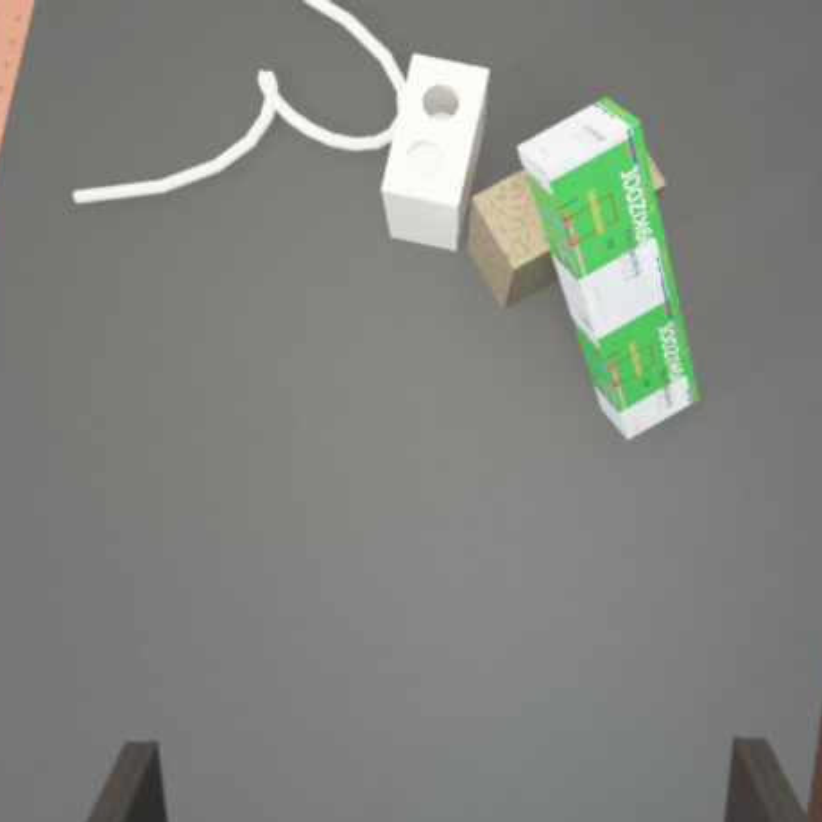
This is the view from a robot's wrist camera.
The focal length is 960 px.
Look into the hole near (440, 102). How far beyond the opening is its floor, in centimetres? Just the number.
3.4
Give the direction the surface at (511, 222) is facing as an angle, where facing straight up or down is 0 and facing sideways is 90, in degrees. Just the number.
0
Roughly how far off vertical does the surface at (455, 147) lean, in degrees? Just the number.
90
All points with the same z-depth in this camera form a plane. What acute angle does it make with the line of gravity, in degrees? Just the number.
83
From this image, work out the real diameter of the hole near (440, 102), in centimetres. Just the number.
1.9
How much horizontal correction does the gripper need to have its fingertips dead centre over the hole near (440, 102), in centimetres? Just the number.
24.9
